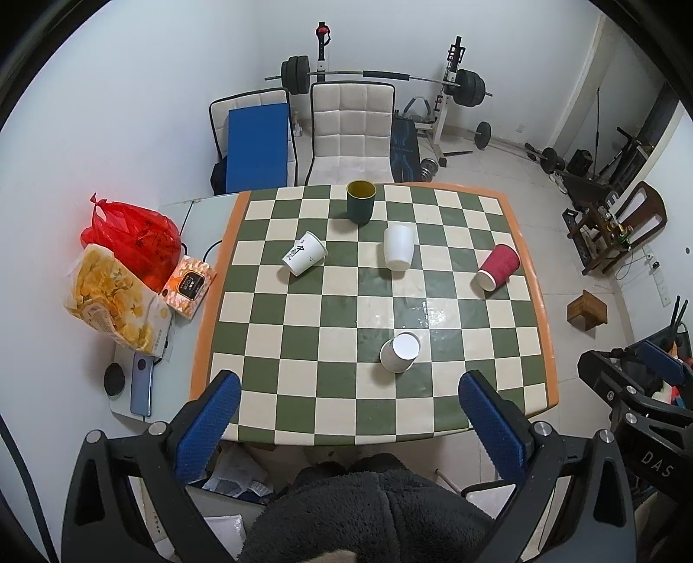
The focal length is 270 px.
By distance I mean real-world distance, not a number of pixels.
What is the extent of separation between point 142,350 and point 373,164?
50.57 inches

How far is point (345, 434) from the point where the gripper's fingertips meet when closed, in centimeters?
42.1

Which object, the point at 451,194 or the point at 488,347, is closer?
the point at 488,347

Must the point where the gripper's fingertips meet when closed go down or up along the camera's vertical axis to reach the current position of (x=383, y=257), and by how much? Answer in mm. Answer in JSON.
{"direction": "up", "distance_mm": 128}

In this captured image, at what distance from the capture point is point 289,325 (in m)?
0.575

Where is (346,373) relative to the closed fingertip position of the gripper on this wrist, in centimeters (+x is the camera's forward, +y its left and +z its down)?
(40.2, 0.1, 12.8)

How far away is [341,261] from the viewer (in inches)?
25.45

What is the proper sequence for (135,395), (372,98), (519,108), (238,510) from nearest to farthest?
(135,395) → (238,510) → (372,98) → (519,108)

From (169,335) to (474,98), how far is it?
2262 millimetres

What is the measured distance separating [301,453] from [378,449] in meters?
0.349

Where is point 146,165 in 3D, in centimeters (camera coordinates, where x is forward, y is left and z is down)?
(62.3, 67.9, -43.6)

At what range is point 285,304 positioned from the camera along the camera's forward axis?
0.596 metres

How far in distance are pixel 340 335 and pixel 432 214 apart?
445 mm

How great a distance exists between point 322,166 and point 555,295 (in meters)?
1.730

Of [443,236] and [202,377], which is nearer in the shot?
[202,377]

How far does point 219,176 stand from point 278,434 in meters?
1.202

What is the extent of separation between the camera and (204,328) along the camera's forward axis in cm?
56.4

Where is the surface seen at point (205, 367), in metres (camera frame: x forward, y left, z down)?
(0.522, 0.322, 0.165)

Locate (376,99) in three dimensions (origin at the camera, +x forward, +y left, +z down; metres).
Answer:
(1.006, -0.139, -0.928)

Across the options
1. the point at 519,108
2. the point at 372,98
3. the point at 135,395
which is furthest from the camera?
the point at 519,108

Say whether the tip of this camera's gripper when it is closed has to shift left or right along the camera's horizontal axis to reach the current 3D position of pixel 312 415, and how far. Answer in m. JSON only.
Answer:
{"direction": "left", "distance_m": 0.069}

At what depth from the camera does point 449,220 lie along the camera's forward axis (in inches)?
28.15

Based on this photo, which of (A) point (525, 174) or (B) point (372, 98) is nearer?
(B) point (372, 98)

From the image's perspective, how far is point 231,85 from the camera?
42.07 inches

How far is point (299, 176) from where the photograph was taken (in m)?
1.321

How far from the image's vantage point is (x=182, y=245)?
670 mm

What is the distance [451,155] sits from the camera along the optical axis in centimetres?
201.8
